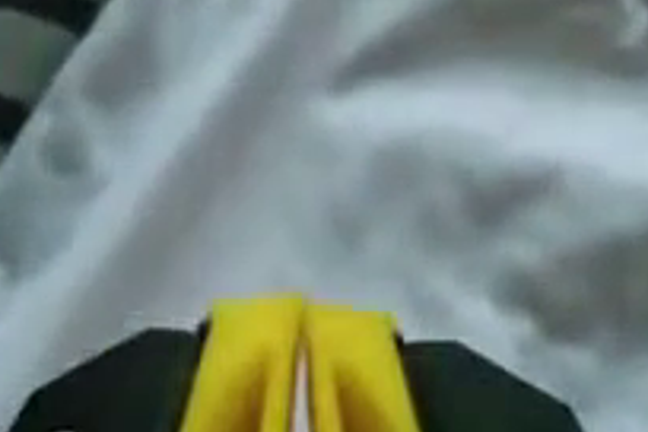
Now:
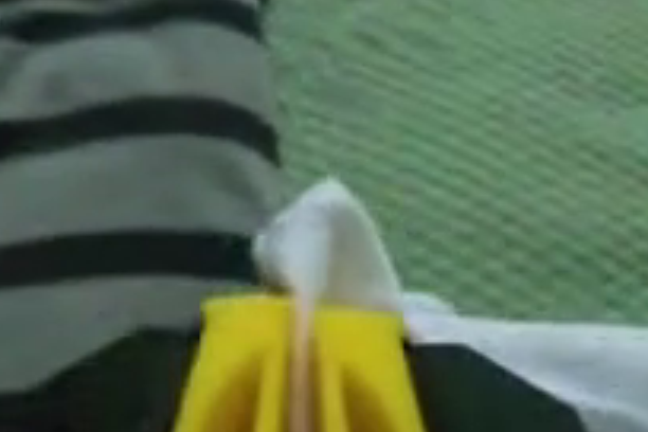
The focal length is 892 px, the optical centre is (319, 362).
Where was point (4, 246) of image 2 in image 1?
out of view
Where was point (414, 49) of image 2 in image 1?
out of view
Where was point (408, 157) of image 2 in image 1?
out of view
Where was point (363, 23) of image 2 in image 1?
out of view
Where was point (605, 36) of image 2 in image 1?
out of view
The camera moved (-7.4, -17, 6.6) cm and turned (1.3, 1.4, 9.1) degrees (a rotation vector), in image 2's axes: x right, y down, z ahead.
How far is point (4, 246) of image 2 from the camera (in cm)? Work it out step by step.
Same point in image 1: out of view, so can't triangulate
Depth by eye ≈ 20.6 cm
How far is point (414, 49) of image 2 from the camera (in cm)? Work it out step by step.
Same point in image 1: out of view, so can't triangulate
Depth by eye ≈ 29.1 cm
